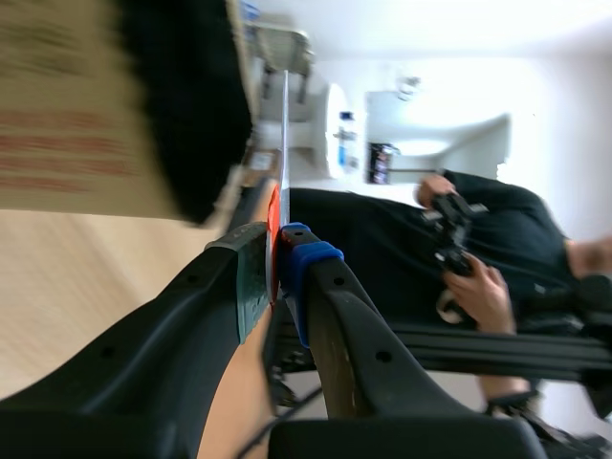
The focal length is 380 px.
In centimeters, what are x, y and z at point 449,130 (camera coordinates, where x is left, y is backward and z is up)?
(-91.5, -246.8, 64.2)

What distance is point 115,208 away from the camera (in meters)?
0.147

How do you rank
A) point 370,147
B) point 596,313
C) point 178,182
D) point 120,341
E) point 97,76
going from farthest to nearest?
point 370,147
point 596,313
point 178,182
point 97,76
point 120,341

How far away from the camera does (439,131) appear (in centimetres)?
248.1

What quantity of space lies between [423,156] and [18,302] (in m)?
2.576

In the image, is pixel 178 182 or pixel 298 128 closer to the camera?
pixel 178 182

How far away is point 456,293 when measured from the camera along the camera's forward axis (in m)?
0.725

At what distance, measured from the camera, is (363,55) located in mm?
2238

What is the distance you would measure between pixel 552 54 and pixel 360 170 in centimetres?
123.8

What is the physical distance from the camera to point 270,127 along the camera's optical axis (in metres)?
2.227

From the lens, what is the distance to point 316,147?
209.6 centimetres

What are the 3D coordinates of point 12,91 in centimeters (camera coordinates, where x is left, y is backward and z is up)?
(9.4, -11.6, 4.3)

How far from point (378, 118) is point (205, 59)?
248.1 centimetres

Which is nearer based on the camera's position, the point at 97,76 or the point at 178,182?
the point at 97,76

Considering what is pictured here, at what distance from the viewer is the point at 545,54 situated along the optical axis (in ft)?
6.743

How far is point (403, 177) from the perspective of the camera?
2565mm

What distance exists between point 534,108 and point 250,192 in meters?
2.161

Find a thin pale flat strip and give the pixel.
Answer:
(285,123)
